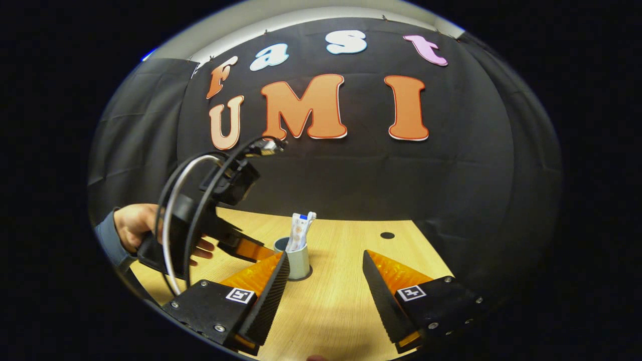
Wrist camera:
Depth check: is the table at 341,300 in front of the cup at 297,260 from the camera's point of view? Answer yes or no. Yes.
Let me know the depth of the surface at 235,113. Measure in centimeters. ~59.5 centimeters.
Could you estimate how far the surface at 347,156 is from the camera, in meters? ~0.540 meters.
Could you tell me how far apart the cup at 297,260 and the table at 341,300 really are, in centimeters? ~13.0 centimeters.
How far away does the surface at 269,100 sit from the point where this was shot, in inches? ~21.2 inches.
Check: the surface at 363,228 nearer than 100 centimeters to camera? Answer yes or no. Yes.
